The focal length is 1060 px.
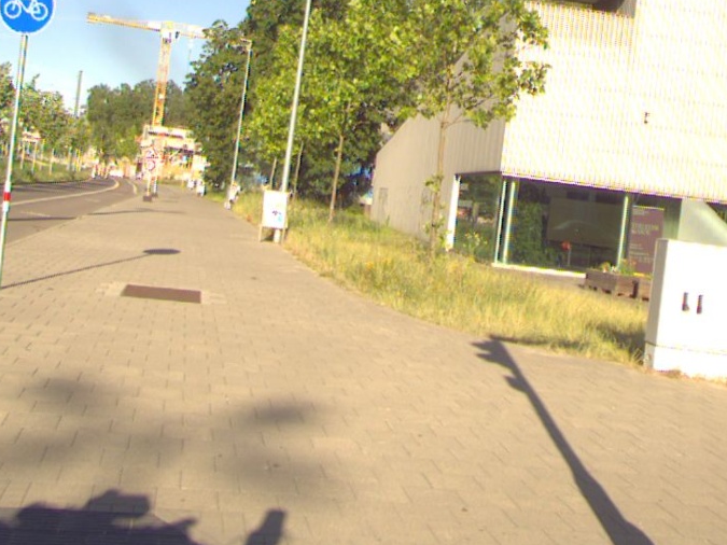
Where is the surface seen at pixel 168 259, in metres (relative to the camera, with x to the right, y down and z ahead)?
(-3.37, -0.24, 18.49)

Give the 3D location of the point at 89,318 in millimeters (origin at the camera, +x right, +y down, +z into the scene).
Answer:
(-2585, 408, 10162)

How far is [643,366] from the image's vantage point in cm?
1171

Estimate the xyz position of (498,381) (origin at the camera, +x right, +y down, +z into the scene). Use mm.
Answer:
(1194, 920, 9459)

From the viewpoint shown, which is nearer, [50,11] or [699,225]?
[50,11]

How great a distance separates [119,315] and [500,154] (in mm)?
21481

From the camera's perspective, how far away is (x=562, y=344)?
1240 cm

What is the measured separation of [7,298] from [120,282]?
105 inches

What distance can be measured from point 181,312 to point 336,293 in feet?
13.8

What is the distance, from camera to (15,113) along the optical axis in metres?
55.0

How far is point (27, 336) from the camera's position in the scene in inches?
343

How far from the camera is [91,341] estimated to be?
8889mm

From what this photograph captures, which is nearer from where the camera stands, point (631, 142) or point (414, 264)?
point (414, 264)

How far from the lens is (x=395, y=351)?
10413 millimetres

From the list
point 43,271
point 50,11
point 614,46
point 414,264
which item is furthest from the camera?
point 614,46

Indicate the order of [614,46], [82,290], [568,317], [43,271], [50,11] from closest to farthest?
[50,11]
[82,290]
[43,271]
[568,317]
[614,46]

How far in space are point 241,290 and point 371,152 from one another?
206ft

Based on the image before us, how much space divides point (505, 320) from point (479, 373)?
465cm

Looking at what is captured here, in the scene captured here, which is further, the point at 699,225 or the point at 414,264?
the point at 699,225

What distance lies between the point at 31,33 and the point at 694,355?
7.66m

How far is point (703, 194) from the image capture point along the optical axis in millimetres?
31006

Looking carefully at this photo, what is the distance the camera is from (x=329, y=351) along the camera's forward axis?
9.92 metres

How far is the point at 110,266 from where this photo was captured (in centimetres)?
1559
